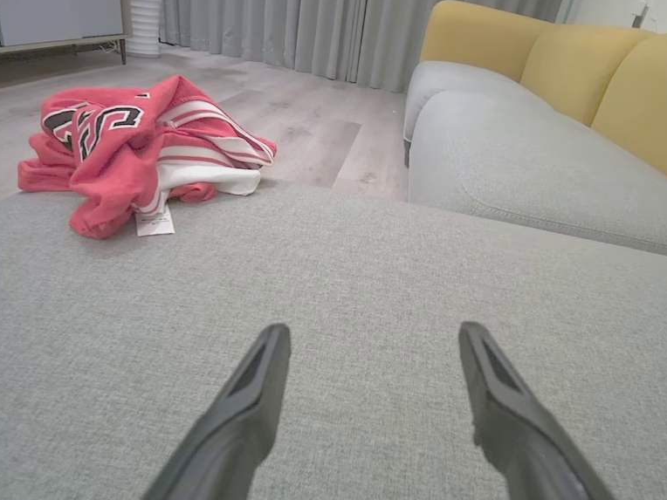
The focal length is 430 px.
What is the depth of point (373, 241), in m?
0.350
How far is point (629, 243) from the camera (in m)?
0.634
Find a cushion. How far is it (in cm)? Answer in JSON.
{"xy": [517, 167], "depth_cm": 73.0}
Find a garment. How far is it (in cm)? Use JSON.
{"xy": [125, 145], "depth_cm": 30.4}
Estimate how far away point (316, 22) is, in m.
3.307
